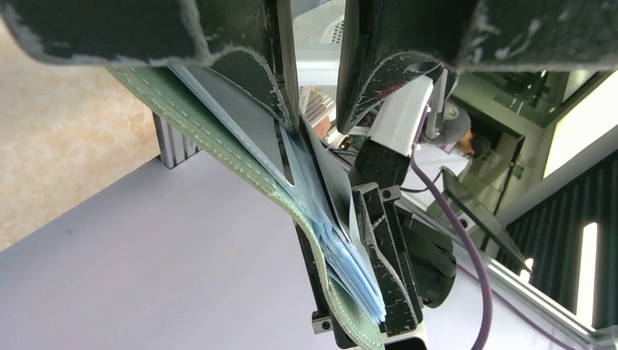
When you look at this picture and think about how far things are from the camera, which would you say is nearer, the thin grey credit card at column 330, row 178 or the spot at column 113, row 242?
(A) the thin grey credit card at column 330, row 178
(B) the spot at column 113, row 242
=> A
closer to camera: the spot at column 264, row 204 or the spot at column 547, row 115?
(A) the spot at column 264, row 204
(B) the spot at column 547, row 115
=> A
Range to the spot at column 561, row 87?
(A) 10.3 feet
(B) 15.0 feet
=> B
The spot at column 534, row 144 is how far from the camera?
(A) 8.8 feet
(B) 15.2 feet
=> B
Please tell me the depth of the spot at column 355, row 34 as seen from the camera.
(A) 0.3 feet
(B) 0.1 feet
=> A
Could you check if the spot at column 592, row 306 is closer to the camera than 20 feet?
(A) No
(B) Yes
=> B
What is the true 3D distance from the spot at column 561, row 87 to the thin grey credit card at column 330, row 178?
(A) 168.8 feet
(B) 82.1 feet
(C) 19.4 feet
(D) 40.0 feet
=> C
